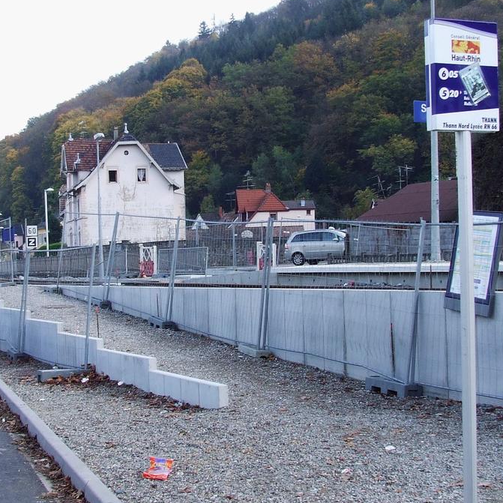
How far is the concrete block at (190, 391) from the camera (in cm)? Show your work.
Endpoints: (188, 377), (193, 406)
True size ≈ 35.5 cm
Size in the image = sqrt((193 - 188)^2 + (406 - 377)^2) = 29 px
Focal length ≈ 810 px
Depth = focal length * true size / size in the image = 810 * 35.5 / 29 = 991.6 cm
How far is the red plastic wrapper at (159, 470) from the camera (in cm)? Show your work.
Endpoints: (143, 471), (171, 471)
True size ≈ 23.6 cm
Size in the image = 171 - 143 = 28 px
Depth = focal length * true size / size in the image = 810 * 23.6 / 28 = 682.7 cm
